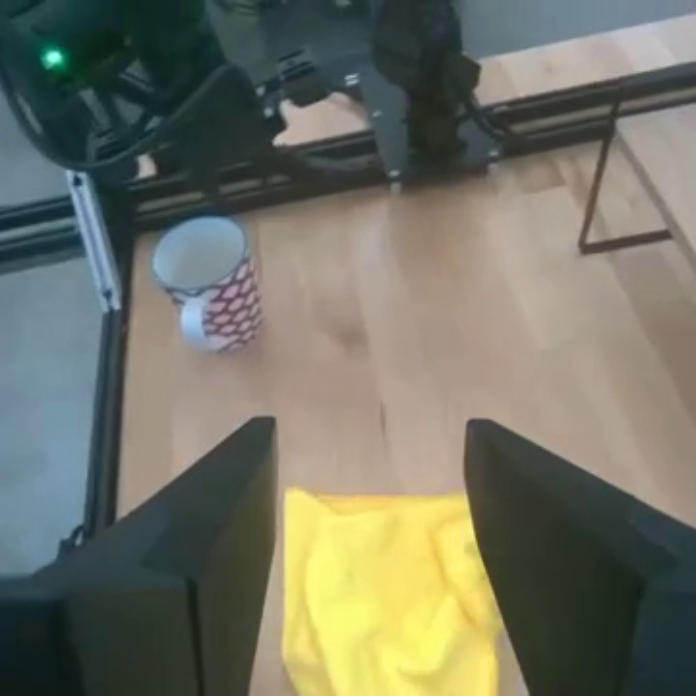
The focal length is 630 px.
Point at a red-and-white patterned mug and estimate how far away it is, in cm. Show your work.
Location: (202, 254)
Edge pixels: (190, 220), (224, 349)
Apparent span = sqrt((224 - 190)^2 + (349 - 220)^2) = 133 px
Physical span ≈ 11.9 cm
Depth = focal length * physical span / apparent span = 630 * 11.9 / 133 = 56.4 cm
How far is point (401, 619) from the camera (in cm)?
42.5
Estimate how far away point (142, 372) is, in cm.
61.2
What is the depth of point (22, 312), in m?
1.866
